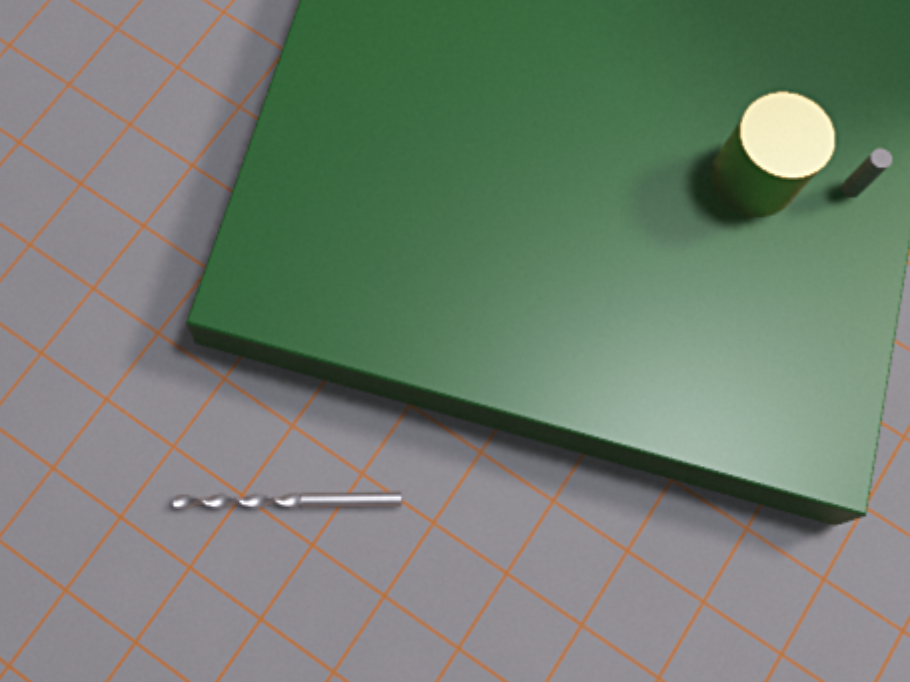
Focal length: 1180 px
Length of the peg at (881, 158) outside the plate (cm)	1.7
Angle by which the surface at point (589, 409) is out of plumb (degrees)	90
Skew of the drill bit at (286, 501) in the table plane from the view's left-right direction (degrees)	2
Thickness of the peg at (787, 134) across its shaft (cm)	2.1
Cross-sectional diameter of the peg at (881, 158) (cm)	0.5
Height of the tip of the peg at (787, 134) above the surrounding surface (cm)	2.3
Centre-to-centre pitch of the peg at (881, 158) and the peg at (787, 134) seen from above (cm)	2.3
